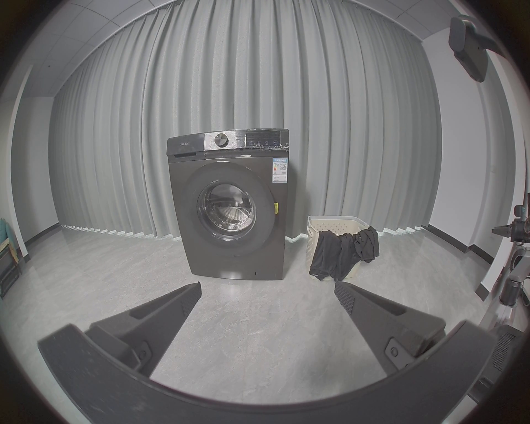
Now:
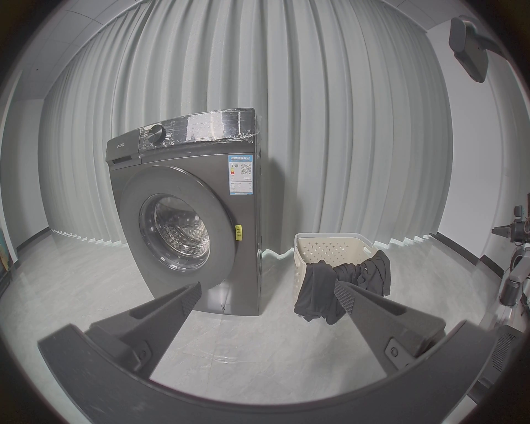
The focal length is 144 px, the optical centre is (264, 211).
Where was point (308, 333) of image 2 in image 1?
[320, 291]
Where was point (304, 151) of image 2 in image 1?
[312, 153]
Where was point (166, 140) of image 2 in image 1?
[228, 144]
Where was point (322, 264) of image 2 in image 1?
[329, 232]
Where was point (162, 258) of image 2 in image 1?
[213, 232]
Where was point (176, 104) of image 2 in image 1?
[207, 109]
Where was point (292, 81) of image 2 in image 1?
[303, 97]
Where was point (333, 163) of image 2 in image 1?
[335, 163]
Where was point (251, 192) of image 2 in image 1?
[285, 181]
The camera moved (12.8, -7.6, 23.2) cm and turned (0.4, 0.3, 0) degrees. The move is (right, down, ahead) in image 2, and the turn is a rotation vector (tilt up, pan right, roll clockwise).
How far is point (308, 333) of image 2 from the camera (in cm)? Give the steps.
In image 1: (320, 291)
Lens distortion: too large to triangulate
Depth by eye ≈ 50.6 cm
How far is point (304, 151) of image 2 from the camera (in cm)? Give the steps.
In image 1: (312, 153)
Lens distortion: small
Corrected for the turn = (312, 153) rotated by (-0.4, -0.3, 0) degrees = (311, 154)
Parallax in x = 311 - 304 = 7 px, too small to triangulate
Depth by eye ≈ 89.7 cm
